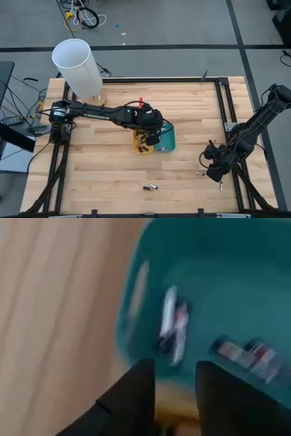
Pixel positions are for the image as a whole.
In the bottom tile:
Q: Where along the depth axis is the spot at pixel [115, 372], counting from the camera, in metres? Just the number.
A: 0.244
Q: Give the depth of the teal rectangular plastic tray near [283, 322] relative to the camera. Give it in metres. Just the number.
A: 0.229
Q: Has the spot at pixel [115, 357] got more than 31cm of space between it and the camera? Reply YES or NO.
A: NO.
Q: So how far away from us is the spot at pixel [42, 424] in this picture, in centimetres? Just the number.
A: 24.5
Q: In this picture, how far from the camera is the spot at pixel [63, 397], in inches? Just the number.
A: 9.7
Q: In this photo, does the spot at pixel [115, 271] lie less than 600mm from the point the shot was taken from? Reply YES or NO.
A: YES.
